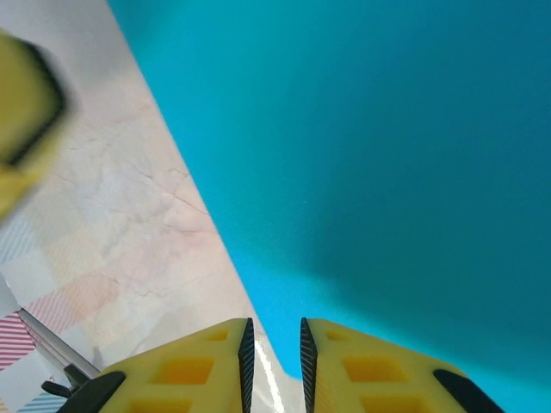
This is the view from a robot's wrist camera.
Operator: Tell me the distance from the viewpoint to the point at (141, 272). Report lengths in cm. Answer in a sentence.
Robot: The distance from the camera to the point at (141, 272) is 18.9 cm.
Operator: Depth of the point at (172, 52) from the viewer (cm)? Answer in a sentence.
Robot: The camera is separated from the point at (172, 52) by 10.6 cm.
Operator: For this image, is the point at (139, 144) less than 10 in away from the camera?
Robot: Yep
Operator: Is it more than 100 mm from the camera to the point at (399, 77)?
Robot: Nope
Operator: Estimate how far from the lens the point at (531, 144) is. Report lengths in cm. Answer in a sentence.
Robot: The distance from the camera to the point at (531, 144) is 6.0 cm.
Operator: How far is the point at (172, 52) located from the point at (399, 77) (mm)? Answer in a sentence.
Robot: Between the point at (172, 52) and the point at (399, 77), the distance is 72 mm.
